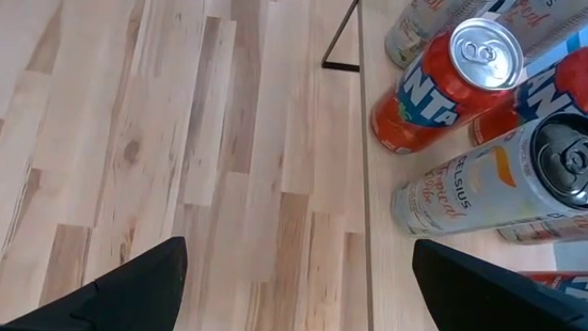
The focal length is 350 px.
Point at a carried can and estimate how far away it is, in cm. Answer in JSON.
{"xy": [531, 177], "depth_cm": 18.0}
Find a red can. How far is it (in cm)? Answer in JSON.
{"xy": [570, 87], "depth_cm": 25.4}
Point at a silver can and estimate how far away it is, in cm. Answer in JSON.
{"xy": [430, 16], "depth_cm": 29.8}
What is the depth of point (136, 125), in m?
0.452
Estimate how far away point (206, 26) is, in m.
0.502
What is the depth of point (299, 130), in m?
0.490
